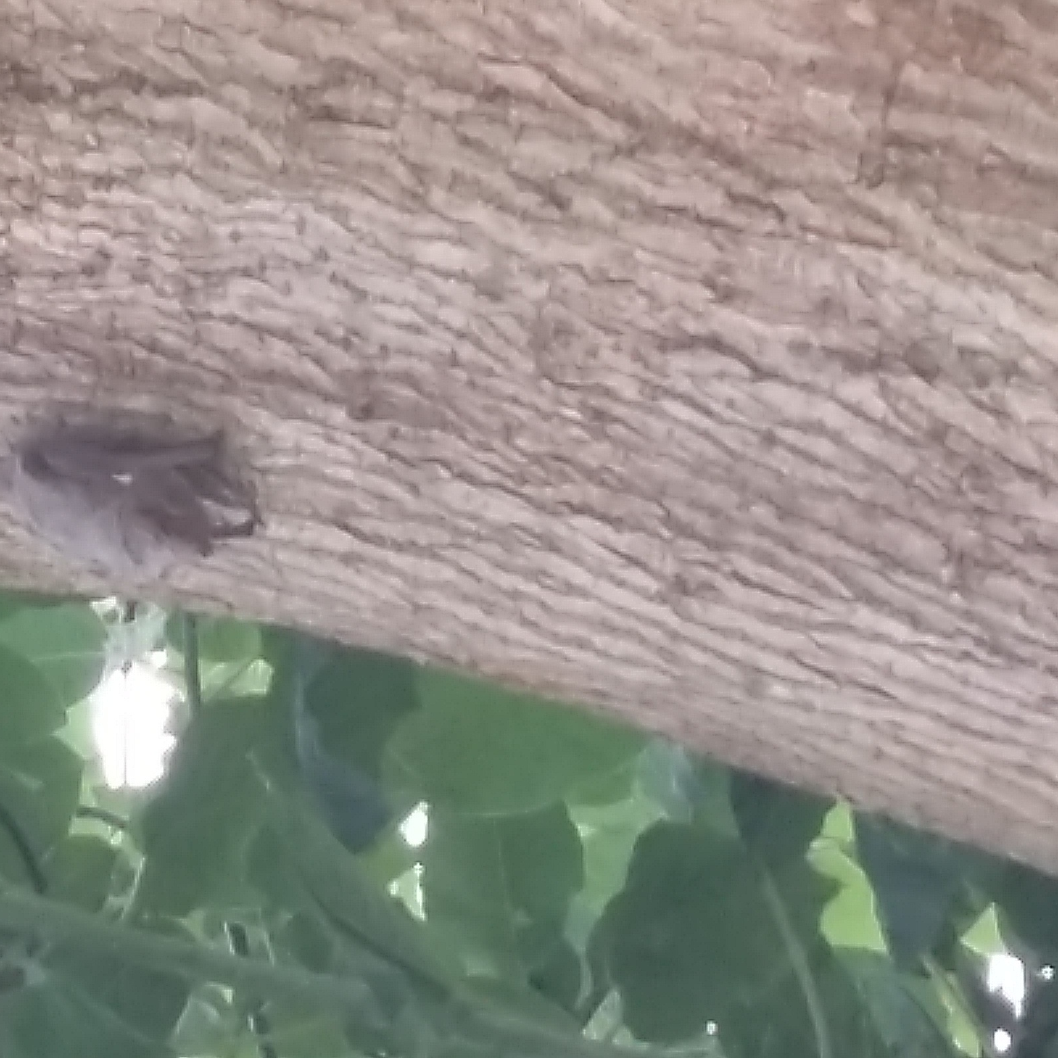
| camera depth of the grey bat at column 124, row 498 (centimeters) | 68 |
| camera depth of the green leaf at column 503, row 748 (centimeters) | 86 |
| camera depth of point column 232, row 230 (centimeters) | 66 |
